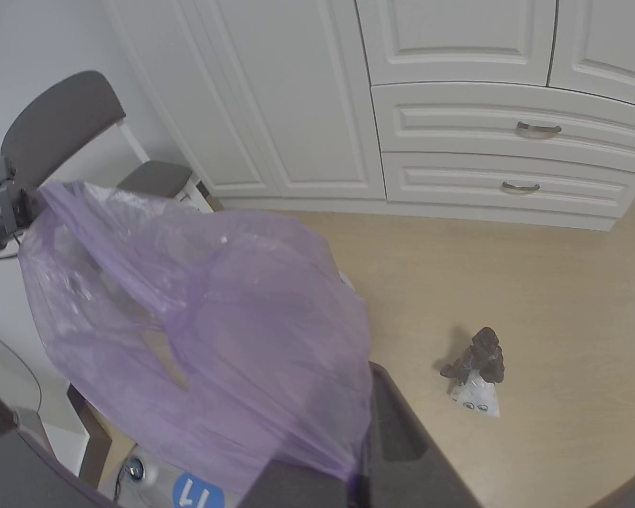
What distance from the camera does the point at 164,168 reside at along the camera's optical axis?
55.3 cm

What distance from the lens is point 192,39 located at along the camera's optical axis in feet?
1.65

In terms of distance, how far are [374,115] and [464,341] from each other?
599 millimetres

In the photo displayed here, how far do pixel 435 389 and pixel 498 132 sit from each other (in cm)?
61.5

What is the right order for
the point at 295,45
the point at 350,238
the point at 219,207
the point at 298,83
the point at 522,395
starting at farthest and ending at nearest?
1. the point at 219,207
2. the point at 350,238
3. the point at 298,83
4. the point at 295,45
5. the point at 522,395

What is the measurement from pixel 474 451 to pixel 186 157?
4.281ft

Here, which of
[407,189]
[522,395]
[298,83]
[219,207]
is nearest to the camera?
[522,395]

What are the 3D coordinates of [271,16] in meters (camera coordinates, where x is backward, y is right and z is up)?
(-0.415, -0.124, 0.530)

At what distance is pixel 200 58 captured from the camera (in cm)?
54.9

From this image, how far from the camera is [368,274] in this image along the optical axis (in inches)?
28.17

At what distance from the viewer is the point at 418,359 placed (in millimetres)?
527

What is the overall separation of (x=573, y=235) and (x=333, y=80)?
2.838 ft

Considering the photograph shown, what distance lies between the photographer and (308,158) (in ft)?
2.41

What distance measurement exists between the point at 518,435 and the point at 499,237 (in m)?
0.55

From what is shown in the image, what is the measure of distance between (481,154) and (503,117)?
11.5 centimetres

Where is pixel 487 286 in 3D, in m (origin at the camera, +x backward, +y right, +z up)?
(-0.565, 0.453, -0.093)

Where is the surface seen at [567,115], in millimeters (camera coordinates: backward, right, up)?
(-322, 542, 304)

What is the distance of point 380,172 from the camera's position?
68.4 centimetres

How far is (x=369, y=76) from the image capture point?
1.552ft

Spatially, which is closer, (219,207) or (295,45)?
(295,45)

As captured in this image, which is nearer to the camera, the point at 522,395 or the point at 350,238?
the point at 522,395

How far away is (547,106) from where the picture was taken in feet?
1.10

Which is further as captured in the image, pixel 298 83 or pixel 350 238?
pixel 350 238
